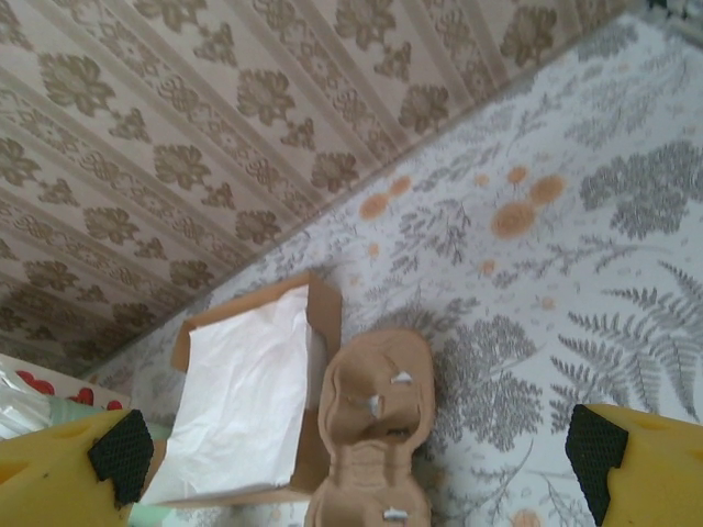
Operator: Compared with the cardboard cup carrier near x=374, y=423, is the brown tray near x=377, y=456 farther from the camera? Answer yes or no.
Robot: No
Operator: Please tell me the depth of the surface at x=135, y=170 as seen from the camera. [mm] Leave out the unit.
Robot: 530
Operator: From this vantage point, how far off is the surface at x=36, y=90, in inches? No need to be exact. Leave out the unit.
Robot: 18
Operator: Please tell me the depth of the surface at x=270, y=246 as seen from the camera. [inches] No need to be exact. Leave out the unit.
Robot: 25
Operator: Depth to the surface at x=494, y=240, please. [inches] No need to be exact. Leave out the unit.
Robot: 16
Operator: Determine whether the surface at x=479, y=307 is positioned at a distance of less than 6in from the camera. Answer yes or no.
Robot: No
